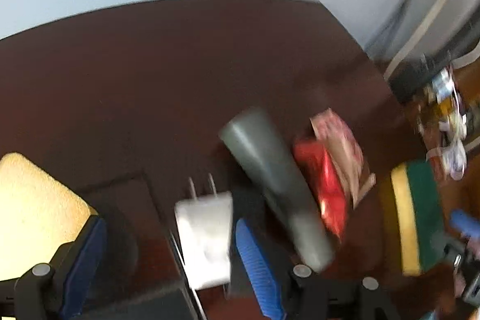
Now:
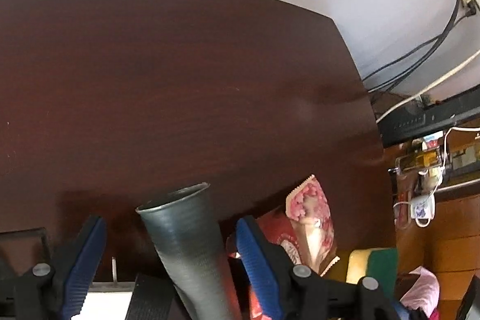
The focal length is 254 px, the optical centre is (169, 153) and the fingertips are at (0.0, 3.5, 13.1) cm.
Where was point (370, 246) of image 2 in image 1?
[405, 160]
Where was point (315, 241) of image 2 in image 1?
[347, 153]
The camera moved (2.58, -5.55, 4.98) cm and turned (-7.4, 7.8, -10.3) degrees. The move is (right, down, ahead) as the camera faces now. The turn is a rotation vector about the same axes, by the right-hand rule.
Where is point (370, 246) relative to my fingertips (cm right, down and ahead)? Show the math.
Same point in image 1: (405, 160)
Lens distortion: too large to triangulate
Estimated depth ≈ 18.4 cm
Right of the camera ≈ 20.5 cm
Down from the camera ≈ 9.4 cm
From the fingertips = (right, down, depth) − fingertips = (20.5, 9.4, 18.4) − (0.0, 3.5, 13.1) = (20.5, 5.9, 5.3) cm
Between the fingers? no
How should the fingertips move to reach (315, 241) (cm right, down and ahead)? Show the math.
Same point in image 1: (347, 153)
Lens distortion: too large to triangulate
Estimated depth ≈ 13.7 cm
Right of the camera ≈ 9.5 cm
Down from the camera ≈ 5.7 cm
From the fingertips = (right, down, depth) − fingertips = (9.5, 5.7, 13.7) − (0.0, 3.5, 13.1) = (9.5, 2.2, 0.6) cm
Between the fingers? no
